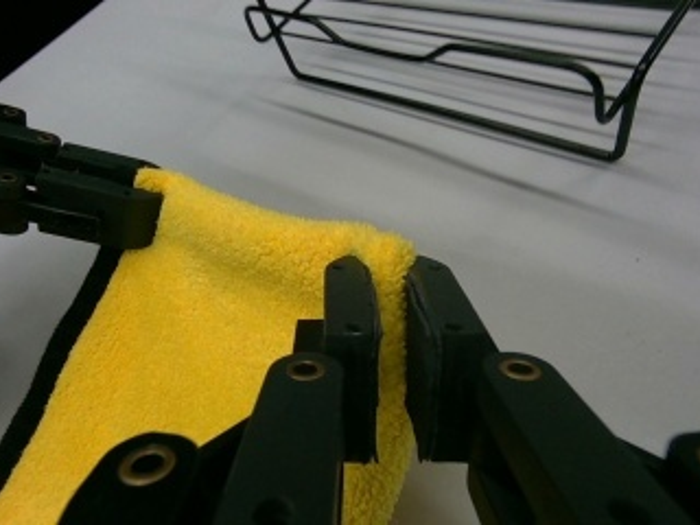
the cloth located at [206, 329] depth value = 14.8cm.
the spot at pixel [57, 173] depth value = 16.1cm.
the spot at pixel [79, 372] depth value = 16.0cm.
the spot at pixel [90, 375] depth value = 15.8cm.
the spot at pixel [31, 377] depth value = 22.9cm.
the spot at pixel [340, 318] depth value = 8.0cm.
